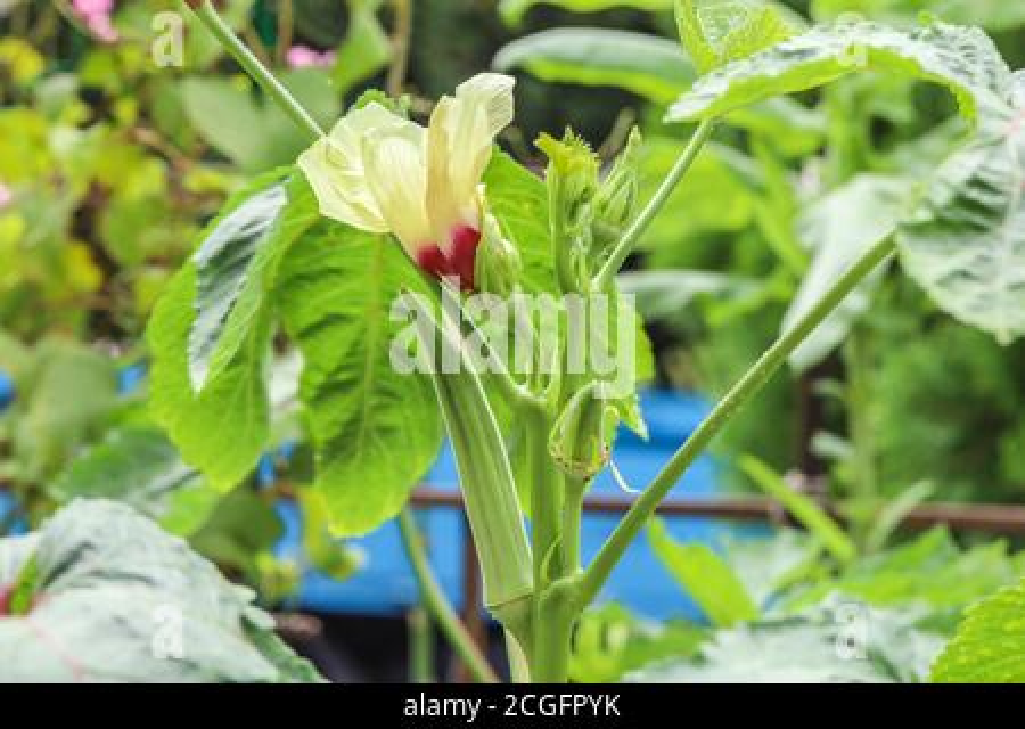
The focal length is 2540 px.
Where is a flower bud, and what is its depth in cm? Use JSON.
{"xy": [570, 178], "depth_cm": 105.2}
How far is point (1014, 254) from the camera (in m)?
0.91
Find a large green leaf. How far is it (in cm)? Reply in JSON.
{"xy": [850, 55], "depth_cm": 99.9}
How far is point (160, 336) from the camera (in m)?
1.28
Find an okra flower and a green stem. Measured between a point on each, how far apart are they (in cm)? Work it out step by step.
Okra flower: pixel (415, 174), depth ≈ 103.9 cm
Green stem: pixel (720, 418), depth ≈ 105.9 cm
Gap in the image plane ≈ 16.1 cm
Depth gap = 105.9 - 103.9 = 2.0 cm
Total distance = √(gap in the image plane² + depth gap²) = √(16.1² + 2.0²) = 16.2 cm
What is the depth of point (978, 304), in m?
0.89
